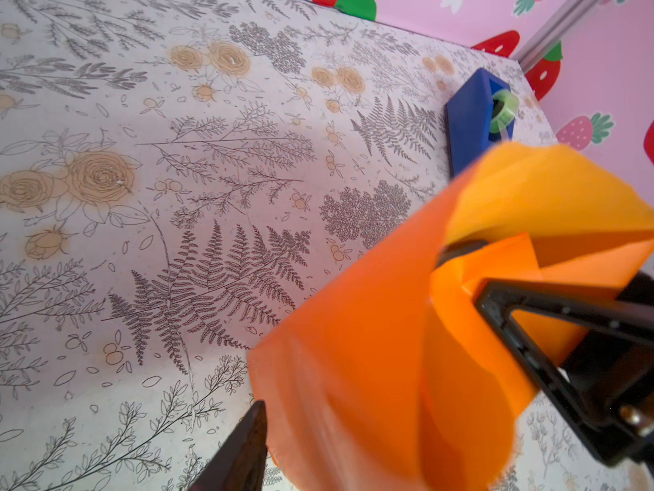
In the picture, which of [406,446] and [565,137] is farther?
[565,137]

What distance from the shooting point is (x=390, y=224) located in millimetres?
306

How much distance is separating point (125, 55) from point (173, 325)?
0.229 m

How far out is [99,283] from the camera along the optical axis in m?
0.194

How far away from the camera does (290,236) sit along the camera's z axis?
0.257 meters

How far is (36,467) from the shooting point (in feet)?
0.506

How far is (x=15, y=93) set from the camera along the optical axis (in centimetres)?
21.7

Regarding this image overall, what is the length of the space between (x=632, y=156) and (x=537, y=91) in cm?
23.9

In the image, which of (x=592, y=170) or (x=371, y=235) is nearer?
(x=592, y=170)

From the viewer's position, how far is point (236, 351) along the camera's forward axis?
20.9cm

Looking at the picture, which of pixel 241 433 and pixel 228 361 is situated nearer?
pixel 241 433

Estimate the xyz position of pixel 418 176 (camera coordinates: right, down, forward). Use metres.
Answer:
(0.119, -0.081, 0.351)

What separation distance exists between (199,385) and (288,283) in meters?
0.095

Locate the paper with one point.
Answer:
[366,340]

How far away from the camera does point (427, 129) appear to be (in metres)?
0.390

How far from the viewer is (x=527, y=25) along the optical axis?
1.856 ft

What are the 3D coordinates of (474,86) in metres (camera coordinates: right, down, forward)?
(0.199, -0.197, 0.367)

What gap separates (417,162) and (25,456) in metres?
0.410
